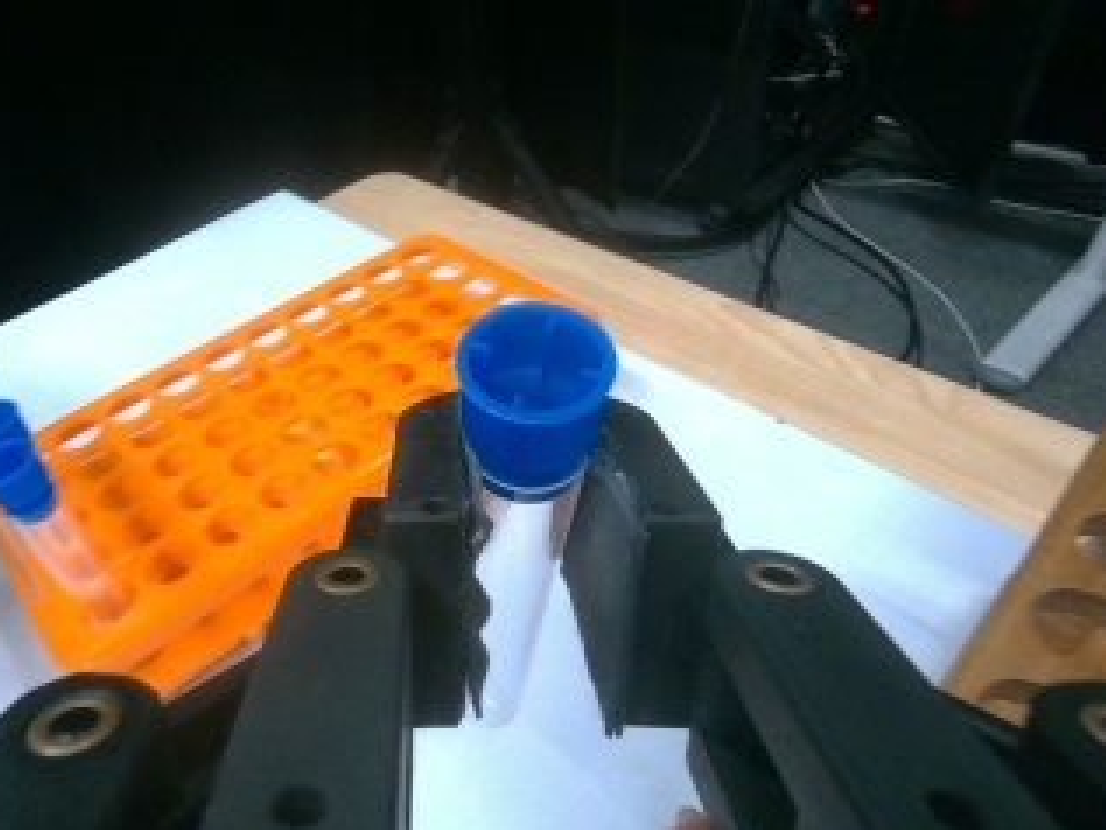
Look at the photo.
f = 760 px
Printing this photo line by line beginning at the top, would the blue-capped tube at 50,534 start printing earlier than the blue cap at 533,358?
No.

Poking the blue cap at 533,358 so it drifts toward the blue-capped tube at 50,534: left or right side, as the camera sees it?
Right.

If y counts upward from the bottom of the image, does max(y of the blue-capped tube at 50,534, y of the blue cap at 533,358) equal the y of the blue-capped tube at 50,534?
No.

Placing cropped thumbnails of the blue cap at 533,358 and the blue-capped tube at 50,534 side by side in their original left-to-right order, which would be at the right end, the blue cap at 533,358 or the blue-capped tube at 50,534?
The blue cap.

